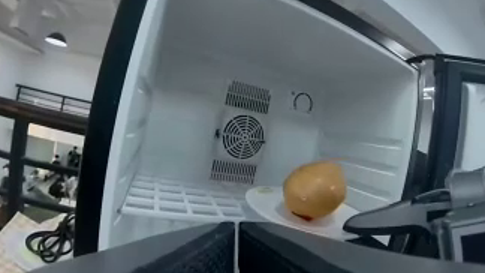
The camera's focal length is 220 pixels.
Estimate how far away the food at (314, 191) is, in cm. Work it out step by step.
True span ≈ 6.4 cm
Endpoints: (309, 163), (320, 218)
Apparent span = √((320 - 309)² + (218 - 163)²) = 56 px
Distance from the camera = focal length · true span / apparent span = 220 · 6.4 / 56 = 25.1 cm
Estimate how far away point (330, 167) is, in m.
0.252
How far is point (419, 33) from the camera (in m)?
1.666
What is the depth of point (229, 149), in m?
0.418
